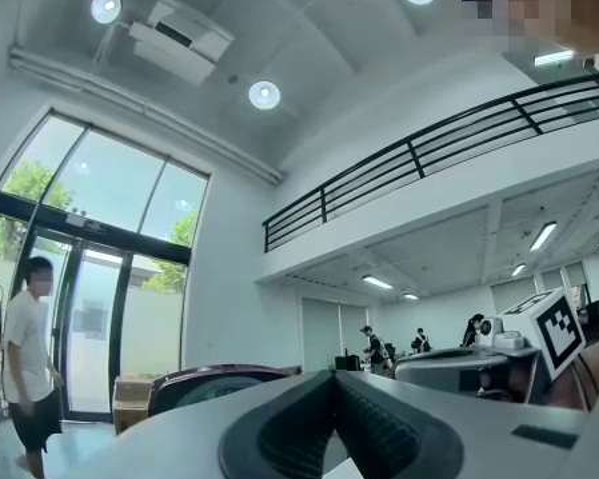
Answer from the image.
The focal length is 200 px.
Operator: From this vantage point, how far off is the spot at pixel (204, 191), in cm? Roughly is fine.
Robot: 404 cm.
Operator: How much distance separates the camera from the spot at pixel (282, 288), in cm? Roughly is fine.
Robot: 428 cm.
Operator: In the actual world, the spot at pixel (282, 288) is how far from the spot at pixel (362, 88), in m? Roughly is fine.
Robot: 4.49 m.
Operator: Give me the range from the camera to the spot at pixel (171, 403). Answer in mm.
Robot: 207 mm.
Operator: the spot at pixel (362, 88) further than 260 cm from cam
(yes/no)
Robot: Yes.
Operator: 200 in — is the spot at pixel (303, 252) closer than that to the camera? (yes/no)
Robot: Yes.
